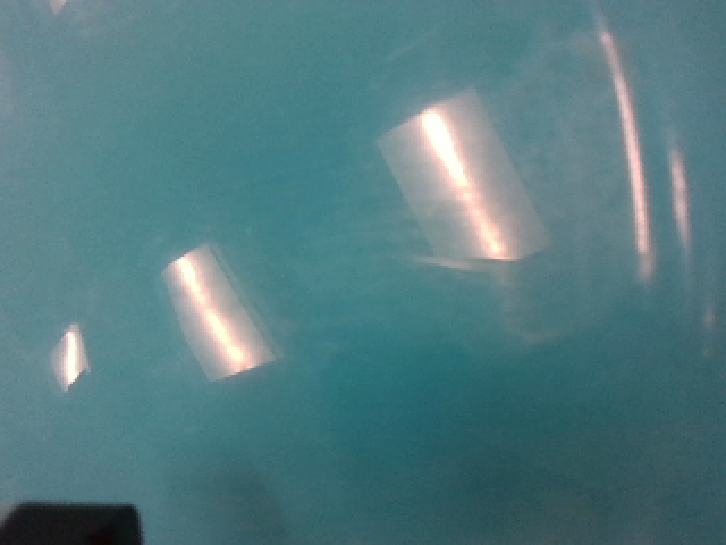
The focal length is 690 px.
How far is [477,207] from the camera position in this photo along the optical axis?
0.076 metres

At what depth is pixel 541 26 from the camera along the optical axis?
71mm

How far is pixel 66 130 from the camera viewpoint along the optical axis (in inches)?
3.90

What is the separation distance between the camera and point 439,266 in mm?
78

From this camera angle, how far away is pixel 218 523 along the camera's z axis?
94 millimetres

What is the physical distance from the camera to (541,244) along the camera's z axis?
7.4 cm

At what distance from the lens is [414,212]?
3.09 inches
